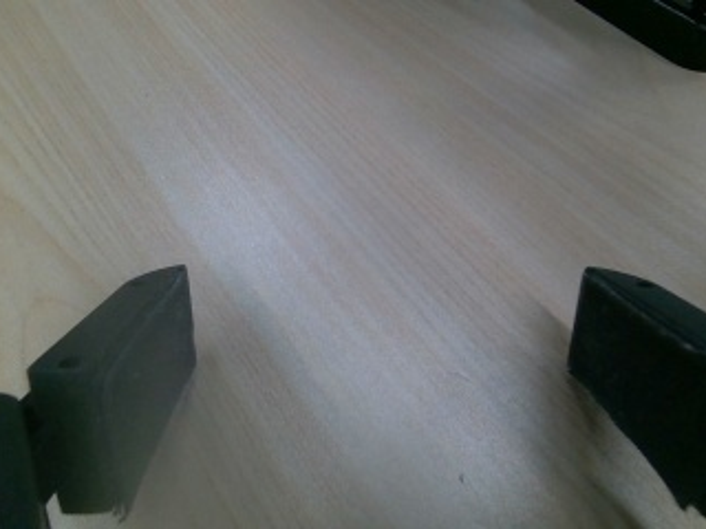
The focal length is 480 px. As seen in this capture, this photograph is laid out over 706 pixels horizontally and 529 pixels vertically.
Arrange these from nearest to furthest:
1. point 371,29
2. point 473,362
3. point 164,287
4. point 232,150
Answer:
point 164,287 < point 473,362 < point 232,150 < point 371,29

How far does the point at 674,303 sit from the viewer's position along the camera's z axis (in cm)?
7.4

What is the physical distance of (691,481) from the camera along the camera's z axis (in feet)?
0.214

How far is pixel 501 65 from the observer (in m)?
0.148

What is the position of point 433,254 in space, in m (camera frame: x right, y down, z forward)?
(0.019, -0.002, 0.115)

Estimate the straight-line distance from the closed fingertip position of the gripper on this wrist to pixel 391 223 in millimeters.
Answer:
18

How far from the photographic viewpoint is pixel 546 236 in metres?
0.118

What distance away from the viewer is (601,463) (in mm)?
93

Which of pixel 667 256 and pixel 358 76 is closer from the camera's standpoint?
pixel 667 256

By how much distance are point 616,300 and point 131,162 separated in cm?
11.9

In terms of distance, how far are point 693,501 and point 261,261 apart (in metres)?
0.089

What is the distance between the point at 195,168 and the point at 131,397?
0.076m

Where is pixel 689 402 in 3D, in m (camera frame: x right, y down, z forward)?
(0.044, 0.018, 0.064)

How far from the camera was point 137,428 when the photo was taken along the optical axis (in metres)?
0.069

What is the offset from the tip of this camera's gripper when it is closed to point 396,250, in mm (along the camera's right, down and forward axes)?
(5, -10, 3)

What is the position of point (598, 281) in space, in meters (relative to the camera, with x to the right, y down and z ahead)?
(0.041, 0.003, 0.081)

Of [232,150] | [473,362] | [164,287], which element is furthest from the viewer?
[232,150]

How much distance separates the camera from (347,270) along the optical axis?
113 mm

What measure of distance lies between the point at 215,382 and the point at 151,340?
3.1 cm

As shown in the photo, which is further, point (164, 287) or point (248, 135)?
point (248, 135)

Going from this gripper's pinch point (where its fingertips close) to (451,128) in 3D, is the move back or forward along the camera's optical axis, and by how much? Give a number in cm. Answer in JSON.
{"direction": "forward", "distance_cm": 2.2}

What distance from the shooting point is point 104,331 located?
6.7cm

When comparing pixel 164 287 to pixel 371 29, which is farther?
pixel 371 29

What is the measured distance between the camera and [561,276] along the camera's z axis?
0.113 meters

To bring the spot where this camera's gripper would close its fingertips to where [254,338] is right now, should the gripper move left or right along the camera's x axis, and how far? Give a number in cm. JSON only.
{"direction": "left", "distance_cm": 2.7}

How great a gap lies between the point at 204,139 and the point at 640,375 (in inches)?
4.54

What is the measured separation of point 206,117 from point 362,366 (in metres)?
0.085
